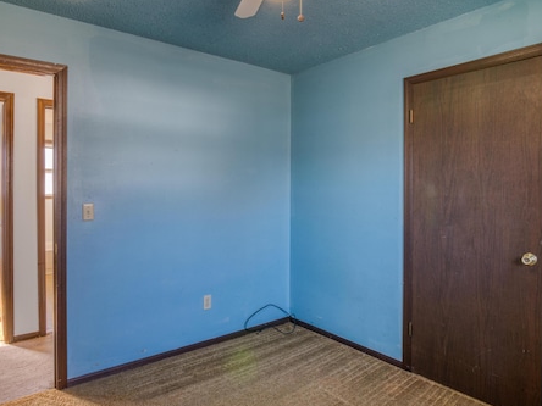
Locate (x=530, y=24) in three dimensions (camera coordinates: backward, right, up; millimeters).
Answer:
(-2059, 1444, 996)

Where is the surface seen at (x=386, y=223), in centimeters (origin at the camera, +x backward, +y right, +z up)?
(-282, 87, -15)

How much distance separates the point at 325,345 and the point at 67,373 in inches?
75.2

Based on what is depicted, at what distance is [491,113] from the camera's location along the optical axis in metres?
2.23

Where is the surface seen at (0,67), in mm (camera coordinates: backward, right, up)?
(-2168, -1650, 828)

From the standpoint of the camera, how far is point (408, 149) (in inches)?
105

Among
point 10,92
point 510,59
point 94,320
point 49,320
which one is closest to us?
point 510,59

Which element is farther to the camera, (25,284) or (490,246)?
(25,284)

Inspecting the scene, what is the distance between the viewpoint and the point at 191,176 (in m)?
2.94

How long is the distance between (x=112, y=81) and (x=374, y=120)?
1.95 meters

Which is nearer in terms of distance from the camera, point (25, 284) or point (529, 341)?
point (529, 341)

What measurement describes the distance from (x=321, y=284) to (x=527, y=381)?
61.6 inches

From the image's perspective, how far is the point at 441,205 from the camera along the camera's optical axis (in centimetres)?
250

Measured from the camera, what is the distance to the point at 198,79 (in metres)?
2.94

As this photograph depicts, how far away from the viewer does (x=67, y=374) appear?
8.00 feet

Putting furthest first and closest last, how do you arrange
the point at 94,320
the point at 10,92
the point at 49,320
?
the point at 49,320 → the point at 10,92 → the point at 94,320

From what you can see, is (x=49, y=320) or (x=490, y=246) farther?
(x=49, y=320)

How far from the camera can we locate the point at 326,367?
2.75 meters

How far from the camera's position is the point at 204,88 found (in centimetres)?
298

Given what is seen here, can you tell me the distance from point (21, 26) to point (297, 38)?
1.79 m

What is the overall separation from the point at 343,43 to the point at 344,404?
2.47 m

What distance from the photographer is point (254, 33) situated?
2552 millimetres

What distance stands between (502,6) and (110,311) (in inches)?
124
